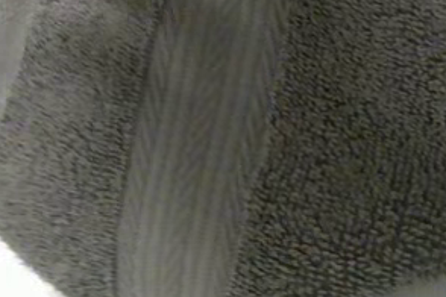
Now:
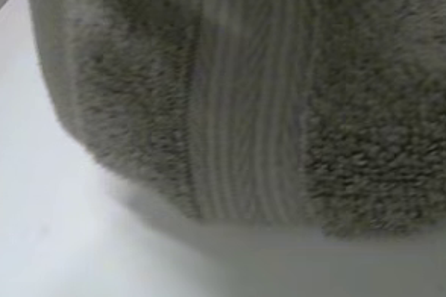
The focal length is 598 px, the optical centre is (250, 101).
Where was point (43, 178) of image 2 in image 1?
out of view
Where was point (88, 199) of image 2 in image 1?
out of view
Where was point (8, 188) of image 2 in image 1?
out of view
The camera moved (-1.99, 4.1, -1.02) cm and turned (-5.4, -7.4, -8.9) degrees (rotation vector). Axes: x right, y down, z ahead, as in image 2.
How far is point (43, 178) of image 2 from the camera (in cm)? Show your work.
Match in image 1: out of view, so can't triangulate
Estimated depth: about 38.4 cm
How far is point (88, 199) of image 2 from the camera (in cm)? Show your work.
Match in image 1: out of view, so can't triangulate
Estimated depth: about 34.5 cm
